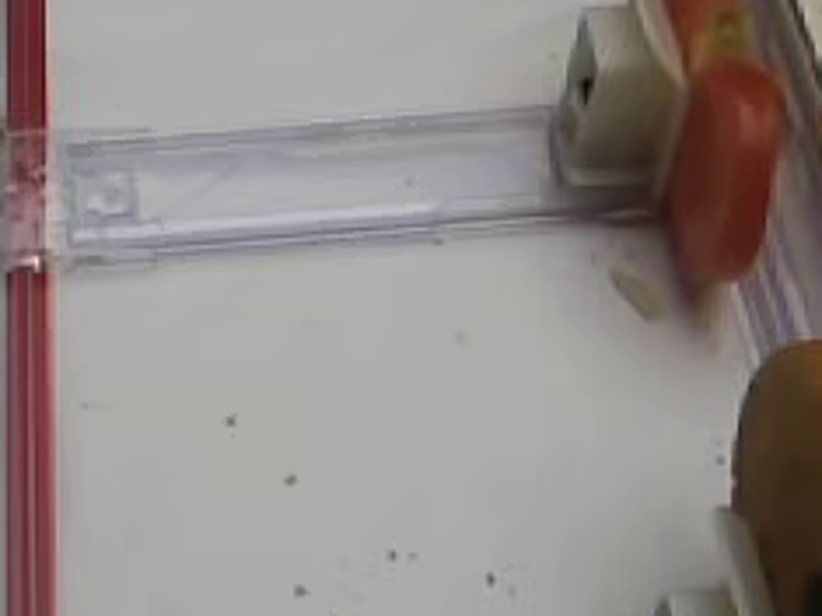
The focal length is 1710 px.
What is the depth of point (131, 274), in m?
0.396
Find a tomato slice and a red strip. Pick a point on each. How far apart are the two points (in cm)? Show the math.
Tomato slice: at (732, 120), depth ≈ 34.2 cm
Red strip: at (33, 533), depth ≈ 36.1 cm
Offset in the image plane ≈ 16.5 cm
Depth offset = 36.1 - 34.2 = 1.9 cm
Straight-line distance = √(offset in the image plane² + depth offset²) = √(16.5² + 1.9²) = 16.6 cm
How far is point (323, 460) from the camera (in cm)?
36.7
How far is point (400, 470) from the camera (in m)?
0.365
